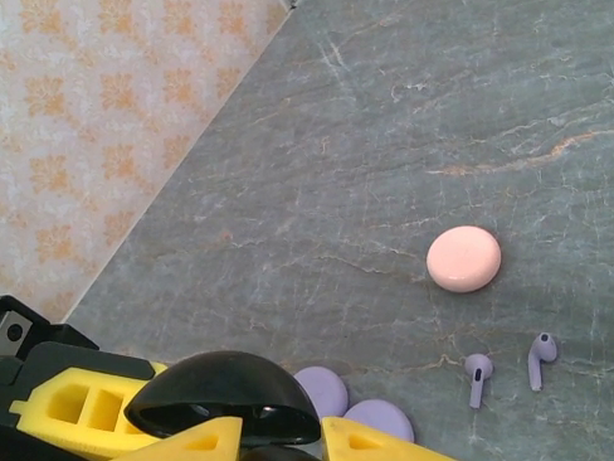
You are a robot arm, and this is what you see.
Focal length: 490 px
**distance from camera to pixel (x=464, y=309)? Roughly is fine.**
Roughly 338mm.

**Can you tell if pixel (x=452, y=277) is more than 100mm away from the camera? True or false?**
True

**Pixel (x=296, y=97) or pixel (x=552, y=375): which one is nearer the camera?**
I'd say pixel (x=552, y=375).

